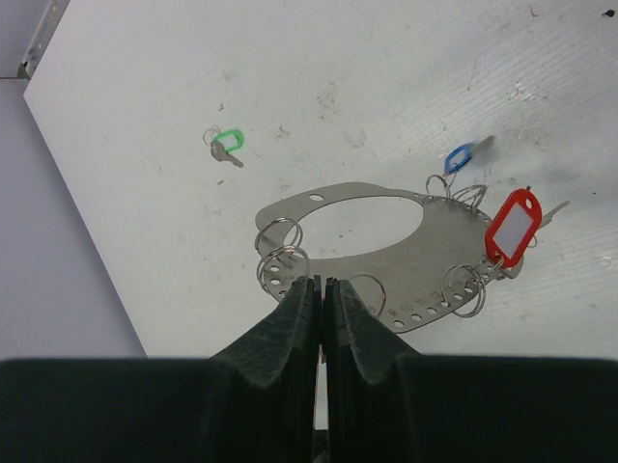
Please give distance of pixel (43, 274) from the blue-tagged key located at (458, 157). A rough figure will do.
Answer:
72cm
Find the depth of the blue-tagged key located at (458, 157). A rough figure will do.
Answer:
35cm
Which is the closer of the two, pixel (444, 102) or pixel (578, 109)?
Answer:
pixel (578, 109)
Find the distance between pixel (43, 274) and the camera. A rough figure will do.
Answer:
74cm
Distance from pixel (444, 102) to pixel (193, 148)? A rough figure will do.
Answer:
34cm
